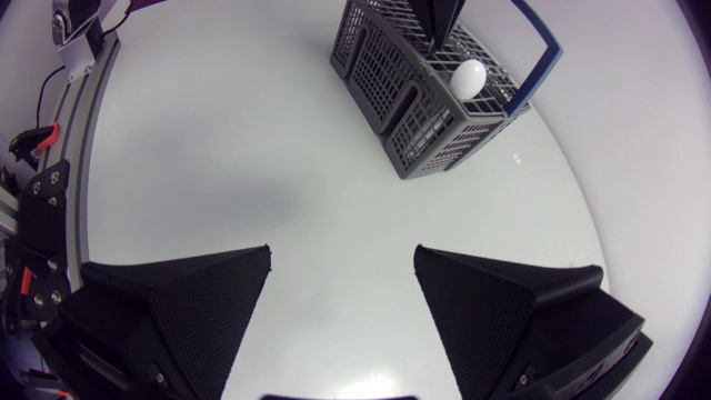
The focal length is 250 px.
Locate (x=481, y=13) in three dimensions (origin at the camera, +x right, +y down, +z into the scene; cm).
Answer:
(40.3, -51.3, 53.5)

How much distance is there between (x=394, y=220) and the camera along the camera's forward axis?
0.834 ft

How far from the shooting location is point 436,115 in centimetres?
20.3

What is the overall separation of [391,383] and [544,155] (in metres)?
0.517

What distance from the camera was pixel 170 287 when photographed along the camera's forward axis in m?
0.044

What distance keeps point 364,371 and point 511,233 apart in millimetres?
261

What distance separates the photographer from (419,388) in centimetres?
18.2

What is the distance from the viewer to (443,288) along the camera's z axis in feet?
0.261

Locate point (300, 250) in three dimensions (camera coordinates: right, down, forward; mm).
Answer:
(-40, 56, 217)

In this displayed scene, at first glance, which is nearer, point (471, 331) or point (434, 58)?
point (471, 331)

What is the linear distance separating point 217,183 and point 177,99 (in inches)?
5.33

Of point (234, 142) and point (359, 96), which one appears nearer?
point (234, 142)

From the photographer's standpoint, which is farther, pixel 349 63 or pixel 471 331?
pixel 349 63

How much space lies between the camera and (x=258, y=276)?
9.2 cm

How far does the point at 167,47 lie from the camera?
277mm

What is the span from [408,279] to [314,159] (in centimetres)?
15.4

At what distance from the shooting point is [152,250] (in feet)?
0.576
